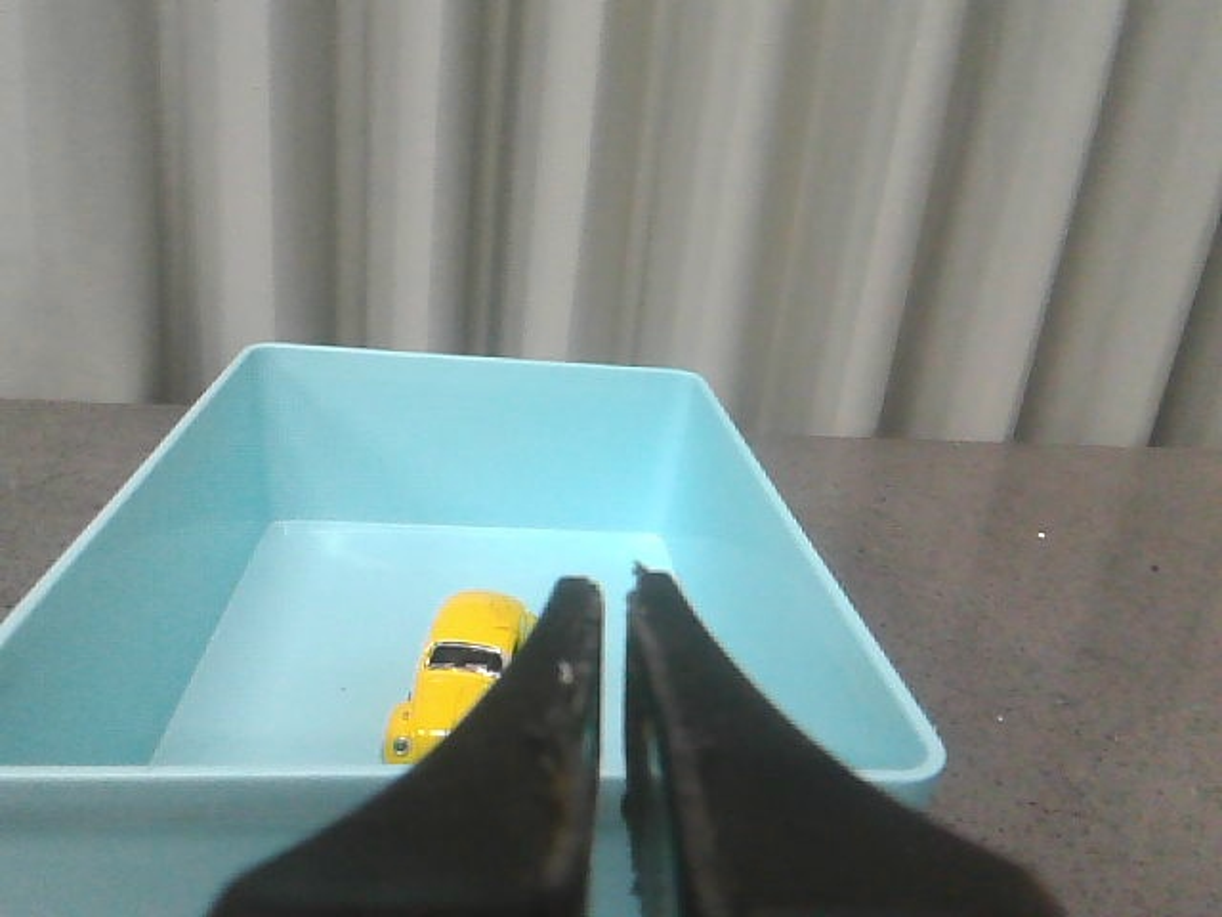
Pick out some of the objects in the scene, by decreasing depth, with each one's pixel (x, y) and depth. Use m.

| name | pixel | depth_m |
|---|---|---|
| light blue plastic bin | [210, 675] | 0.376 |
| yellow toy car | [474, 635] | 0.369 |

